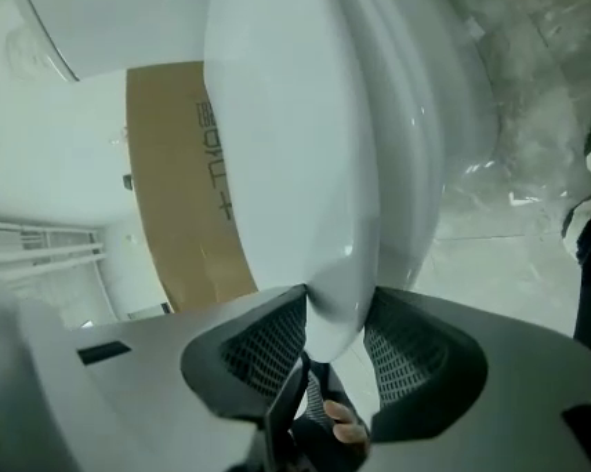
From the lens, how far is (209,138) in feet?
1.66

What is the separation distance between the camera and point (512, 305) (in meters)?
0.33

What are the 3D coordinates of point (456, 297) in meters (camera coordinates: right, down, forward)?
(0.425, 0.192, 0.473)

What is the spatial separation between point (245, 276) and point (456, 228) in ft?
1.79

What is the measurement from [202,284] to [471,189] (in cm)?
66.8

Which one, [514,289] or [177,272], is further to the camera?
[177,272]

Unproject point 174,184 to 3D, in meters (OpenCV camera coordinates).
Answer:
(-0.305, -0.116, 0.490)

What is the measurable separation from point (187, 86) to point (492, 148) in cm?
75.8

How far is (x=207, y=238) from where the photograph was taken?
20.78 inches

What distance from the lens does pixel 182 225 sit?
0.50 metres

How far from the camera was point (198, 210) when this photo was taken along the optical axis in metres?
0.52

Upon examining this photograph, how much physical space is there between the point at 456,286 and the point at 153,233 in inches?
30.39

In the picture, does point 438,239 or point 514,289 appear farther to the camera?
point 438,239

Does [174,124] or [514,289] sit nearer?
[514,289]

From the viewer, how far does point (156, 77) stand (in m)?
0.43

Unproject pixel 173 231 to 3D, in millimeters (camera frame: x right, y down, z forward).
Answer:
(-299, -2, 496)

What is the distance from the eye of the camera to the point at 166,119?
1.518 ft

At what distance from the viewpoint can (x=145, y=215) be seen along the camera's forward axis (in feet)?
1.54

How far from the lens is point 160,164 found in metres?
0.47

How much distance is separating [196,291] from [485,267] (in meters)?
0.69

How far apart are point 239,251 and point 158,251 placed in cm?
19.9
